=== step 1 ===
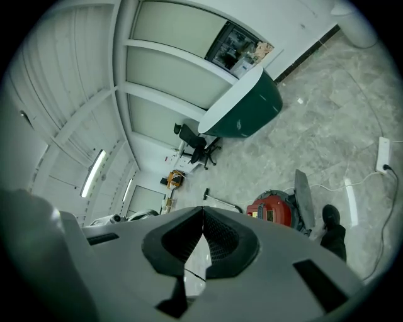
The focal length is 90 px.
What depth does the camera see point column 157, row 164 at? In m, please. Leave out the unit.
4.54
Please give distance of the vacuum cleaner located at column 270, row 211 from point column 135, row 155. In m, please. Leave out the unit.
5.02
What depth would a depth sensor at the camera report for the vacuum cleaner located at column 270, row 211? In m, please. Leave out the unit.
0.36
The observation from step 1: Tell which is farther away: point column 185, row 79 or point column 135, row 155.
point column 135, row 155
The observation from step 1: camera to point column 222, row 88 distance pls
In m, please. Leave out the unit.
1.42
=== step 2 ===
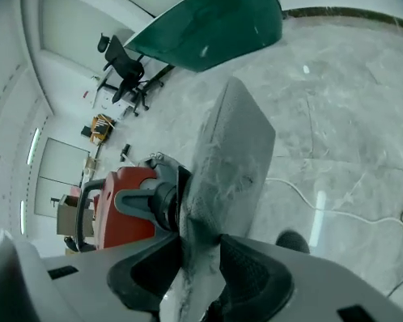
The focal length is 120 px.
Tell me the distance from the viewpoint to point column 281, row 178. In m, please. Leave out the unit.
0.39
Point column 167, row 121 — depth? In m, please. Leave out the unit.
1.04
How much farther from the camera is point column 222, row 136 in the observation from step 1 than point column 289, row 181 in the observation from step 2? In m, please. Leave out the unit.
1.02
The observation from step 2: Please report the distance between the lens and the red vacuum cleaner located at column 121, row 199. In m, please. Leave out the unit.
0.10
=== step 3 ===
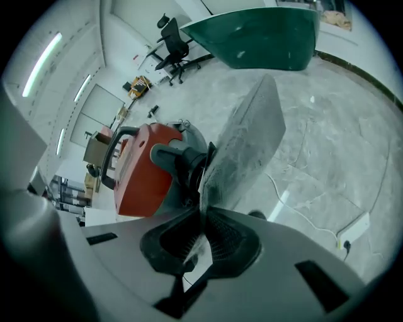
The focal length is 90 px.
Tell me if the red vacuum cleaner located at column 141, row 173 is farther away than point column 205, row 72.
No.
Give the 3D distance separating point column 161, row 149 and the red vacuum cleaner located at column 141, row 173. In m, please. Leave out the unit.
0.04
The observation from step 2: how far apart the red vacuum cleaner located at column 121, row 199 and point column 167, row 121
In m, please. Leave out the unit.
1.04
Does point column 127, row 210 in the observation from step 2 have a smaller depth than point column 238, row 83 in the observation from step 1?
Yes.
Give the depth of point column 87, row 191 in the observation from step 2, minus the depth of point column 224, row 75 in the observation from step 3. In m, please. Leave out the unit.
-0.63
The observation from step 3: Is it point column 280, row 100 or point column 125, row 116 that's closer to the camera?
point column 280, row 100
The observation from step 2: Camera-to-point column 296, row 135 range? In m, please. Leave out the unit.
0.40
